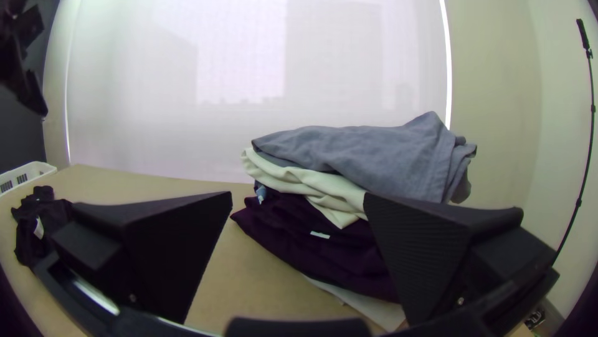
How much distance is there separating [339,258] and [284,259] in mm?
91

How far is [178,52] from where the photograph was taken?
0.613 m

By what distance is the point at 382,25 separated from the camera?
23.91 inches

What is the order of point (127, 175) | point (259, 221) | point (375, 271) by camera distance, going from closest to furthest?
1. point (375, 271)
2. point (259, 221)
3. point (127, 175)

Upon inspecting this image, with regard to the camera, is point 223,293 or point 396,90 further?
point 396,90

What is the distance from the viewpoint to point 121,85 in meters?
0.623

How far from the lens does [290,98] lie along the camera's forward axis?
650mm

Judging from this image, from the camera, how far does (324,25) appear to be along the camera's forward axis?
61.0 cm

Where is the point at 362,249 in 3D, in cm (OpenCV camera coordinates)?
(6.5, 11.0, 19.6)

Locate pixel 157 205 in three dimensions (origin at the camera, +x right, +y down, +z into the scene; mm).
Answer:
(-47, 21, 58)

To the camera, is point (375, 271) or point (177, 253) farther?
point (375, 271)

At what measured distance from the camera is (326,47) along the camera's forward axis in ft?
2.043

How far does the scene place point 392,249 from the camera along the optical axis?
73 millimetres

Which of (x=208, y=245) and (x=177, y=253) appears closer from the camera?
(x=177, y=253)

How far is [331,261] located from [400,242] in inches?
6.63

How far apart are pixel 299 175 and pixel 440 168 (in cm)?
15.9

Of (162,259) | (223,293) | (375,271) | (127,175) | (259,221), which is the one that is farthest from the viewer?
(127,175)

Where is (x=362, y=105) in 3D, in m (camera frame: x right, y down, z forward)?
(0.201, -0.119, 0.655)

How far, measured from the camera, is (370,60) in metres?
0.630

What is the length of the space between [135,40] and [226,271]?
2.893 feet

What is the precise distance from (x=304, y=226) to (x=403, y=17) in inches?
29.38

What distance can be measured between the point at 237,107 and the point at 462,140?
0.605m

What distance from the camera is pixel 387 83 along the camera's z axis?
0.643 m
